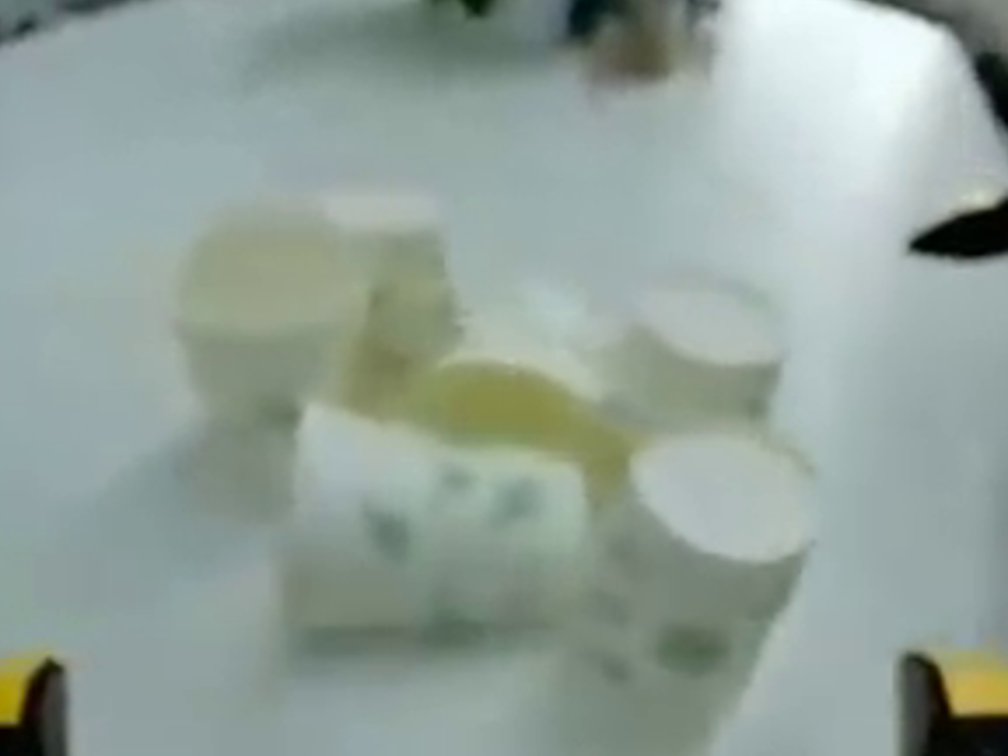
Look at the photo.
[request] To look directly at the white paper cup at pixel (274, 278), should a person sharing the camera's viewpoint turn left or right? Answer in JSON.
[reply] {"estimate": "left"}
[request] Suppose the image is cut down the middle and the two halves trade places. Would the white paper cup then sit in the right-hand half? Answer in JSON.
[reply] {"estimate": "yes"}
